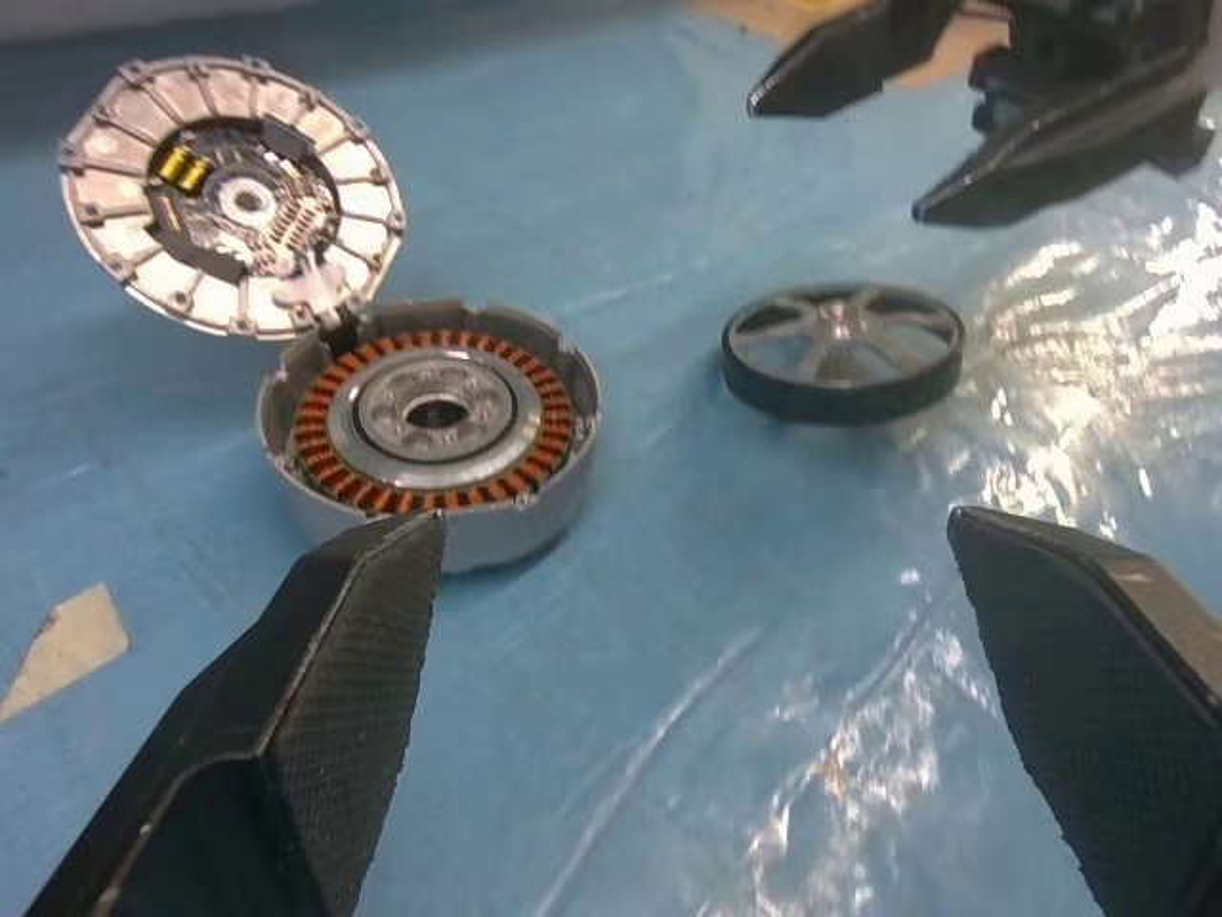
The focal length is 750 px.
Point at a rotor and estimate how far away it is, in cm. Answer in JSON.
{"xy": [842, 352], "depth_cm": 25.4}
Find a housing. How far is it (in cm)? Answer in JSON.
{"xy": [432, 432], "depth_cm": 20.5}
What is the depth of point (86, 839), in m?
0.052
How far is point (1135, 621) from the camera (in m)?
0.068
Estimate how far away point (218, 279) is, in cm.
21.6
